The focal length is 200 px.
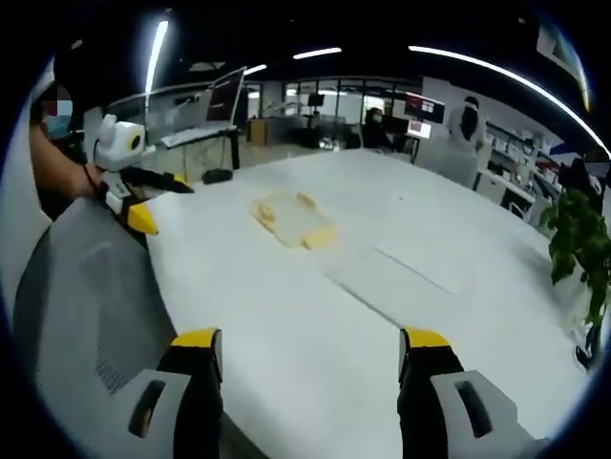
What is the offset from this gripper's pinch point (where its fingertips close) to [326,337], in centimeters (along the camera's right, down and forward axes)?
(0.9, 5.8, 7.3)

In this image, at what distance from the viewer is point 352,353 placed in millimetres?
184

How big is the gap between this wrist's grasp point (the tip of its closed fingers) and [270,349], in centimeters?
9.9

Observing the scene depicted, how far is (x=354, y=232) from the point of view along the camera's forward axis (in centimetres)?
37.3

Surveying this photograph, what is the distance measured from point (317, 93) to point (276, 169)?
5660mm

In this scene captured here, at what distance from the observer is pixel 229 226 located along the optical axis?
1.206ft

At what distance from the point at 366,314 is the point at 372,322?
0.047ft

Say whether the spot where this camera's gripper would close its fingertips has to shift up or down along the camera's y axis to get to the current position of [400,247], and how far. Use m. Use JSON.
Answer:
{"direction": "up", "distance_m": 0.031}

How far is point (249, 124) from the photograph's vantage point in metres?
4.606

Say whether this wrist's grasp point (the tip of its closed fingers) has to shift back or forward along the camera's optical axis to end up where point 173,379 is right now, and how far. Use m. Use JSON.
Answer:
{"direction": "back", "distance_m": 0.078}

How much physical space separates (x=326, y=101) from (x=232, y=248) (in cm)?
598.5

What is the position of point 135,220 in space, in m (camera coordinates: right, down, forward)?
(-0.216, -0.017, 0.185)

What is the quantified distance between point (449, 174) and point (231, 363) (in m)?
2.790

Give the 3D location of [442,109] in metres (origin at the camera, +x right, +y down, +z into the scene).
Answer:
(2.139, -1.972, 2.213)

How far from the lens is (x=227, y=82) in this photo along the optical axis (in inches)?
24.13

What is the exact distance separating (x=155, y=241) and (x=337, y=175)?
568 millimetres

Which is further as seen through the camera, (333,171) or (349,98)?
(349,98)

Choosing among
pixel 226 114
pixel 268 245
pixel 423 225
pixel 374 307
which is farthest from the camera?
pixel 226 114

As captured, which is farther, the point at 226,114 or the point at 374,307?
the point at 226,114

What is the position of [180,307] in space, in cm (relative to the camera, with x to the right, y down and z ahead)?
(-16.1, 9.3, 20.9)

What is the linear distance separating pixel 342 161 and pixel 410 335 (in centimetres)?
85.6

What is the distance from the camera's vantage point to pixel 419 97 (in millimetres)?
2256

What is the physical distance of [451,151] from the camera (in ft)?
6.156

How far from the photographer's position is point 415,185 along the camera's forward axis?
26.39 inches

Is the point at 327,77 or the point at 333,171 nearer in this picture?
the point at 333,171

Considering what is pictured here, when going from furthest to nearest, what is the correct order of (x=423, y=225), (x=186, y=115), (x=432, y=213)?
(x=186, y=115) → (x=432, y=213) → (x=423, y=225)

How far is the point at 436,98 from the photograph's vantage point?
3.585m
